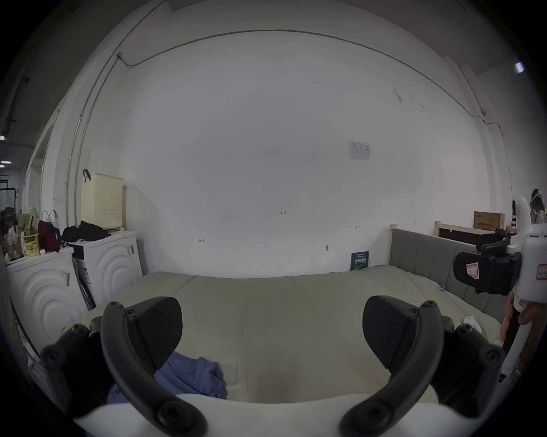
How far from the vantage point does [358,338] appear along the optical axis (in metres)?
0.457

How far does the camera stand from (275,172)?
1.165 m

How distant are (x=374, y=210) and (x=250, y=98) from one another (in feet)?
4.622

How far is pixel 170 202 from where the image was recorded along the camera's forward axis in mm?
1151

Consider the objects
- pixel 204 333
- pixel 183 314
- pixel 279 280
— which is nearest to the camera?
pixel 204 333

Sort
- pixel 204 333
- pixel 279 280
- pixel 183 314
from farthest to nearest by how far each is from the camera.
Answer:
pixel 279 280
pixel 183 314
pixel 204 333

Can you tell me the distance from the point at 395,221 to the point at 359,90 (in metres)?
1.327

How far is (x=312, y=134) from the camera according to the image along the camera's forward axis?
1.153m

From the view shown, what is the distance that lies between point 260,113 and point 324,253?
1.235m

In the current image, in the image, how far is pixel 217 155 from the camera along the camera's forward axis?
44.82 inches

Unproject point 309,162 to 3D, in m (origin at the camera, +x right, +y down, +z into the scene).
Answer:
(0.275, -0.437, 1.169)

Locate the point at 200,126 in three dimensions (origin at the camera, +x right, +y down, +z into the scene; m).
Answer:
(-0.606, -0.771, 1.111)

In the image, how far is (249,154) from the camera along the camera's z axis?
1.148 meters

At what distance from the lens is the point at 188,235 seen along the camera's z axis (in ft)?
3.848

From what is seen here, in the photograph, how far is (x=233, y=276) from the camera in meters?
1.195

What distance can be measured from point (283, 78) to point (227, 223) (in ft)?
4.498

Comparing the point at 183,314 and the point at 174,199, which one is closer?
the point at 183,314

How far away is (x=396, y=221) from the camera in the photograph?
1.223 meters

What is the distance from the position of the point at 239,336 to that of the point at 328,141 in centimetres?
138.9

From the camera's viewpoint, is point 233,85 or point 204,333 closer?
point 204,333

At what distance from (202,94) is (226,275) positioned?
5.241 ft

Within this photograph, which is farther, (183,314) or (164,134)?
(164,134)

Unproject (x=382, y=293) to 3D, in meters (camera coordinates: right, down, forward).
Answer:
(0.624, 0.429, 0.731)
